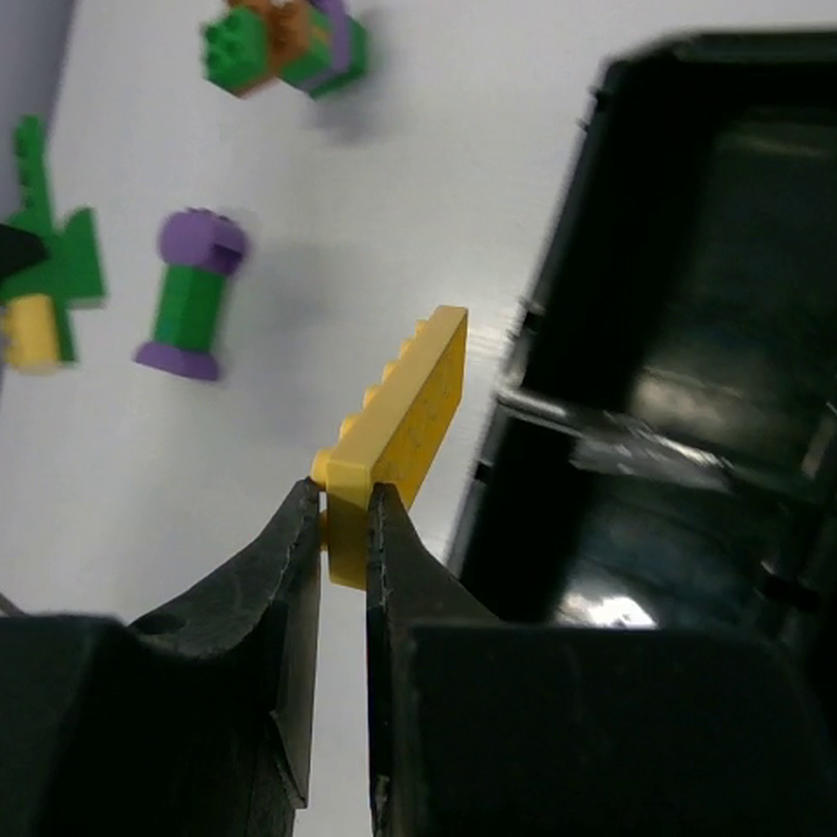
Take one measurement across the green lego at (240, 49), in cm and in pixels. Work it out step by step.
Actual span ≈ 3.6 cm
Edges: (204, 52), (266, 48)
Span in pixels = √((266 − 204)² + (52 − 48)²) = 62 px
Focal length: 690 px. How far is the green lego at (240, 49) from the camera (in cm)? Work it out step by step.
Depth = focal length × actual span ÷ span in pixels = 690 × 3.6 ÷ 62 = 40.1 cm
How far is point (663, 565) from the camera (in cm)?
30.5
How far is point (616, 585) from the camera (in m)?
0.316
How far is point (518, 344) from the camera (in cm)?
26.9
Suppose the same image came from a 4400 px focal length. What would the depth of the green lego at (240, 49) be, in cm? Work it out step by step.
Depth = focal length × actual span ÷ span in pixels = 4400 × 3.6 ÷ 62 = 255.5 cm
